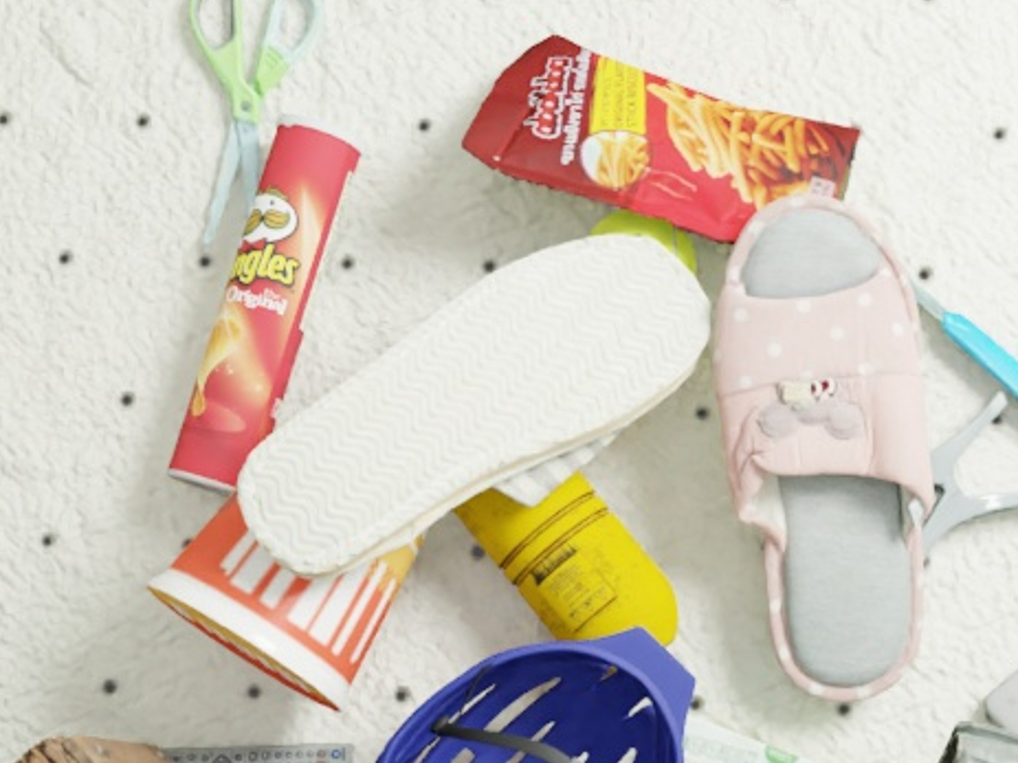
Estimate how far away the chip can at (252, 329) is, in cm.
114.5
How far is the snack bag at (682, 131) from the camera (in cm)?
112.8
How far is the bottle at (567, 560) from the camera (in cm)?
111.1
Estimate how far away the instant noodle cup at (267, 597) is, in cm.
109.9
